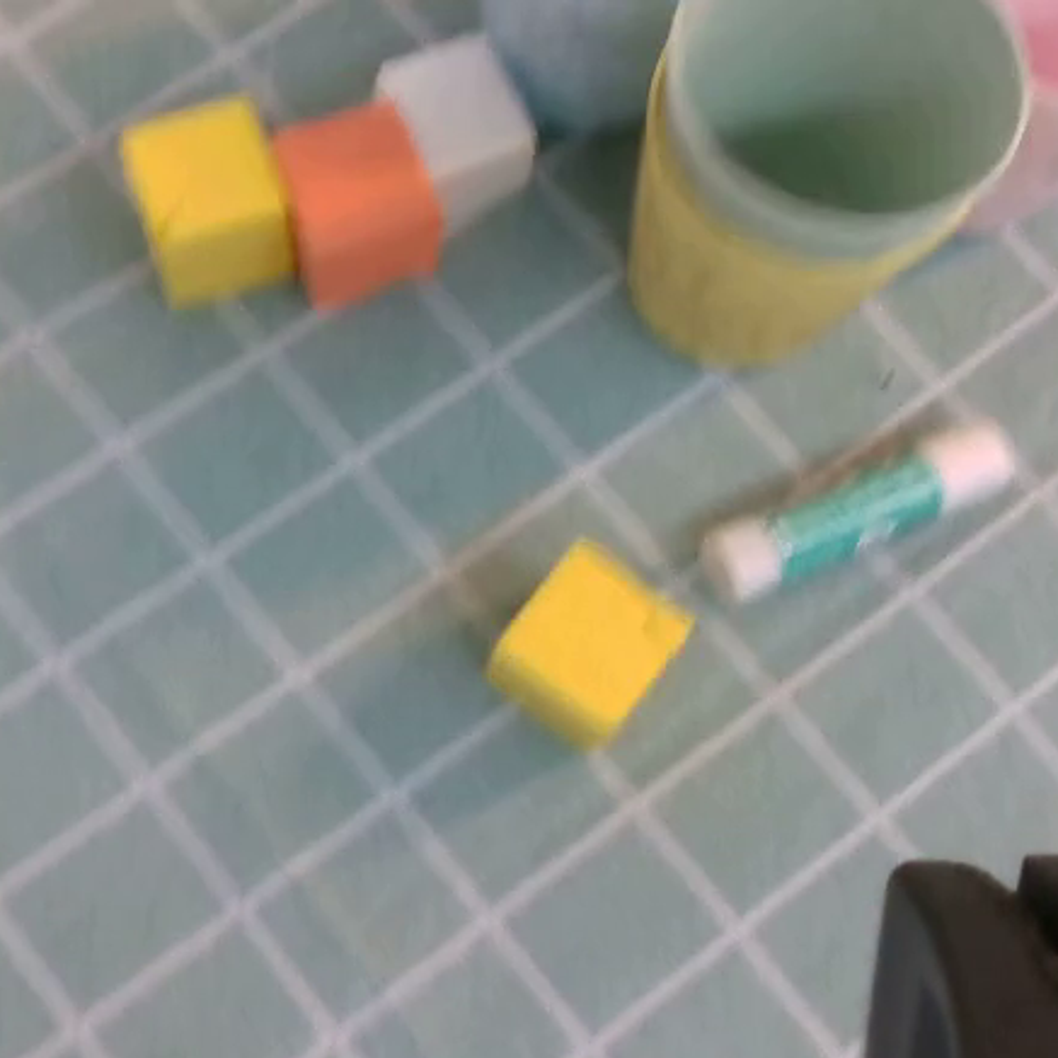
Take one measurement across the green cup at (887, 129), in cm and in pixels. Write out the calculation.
Real size ≈ 7.4 cm
Opposite edges: (671, 129), (1020, 129)
Size in pixels = 1020 − 671 = 349 px
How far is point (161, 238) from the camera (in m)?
0.370
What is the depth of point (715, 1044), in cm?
35.9
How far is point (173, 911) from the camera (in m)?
0.361
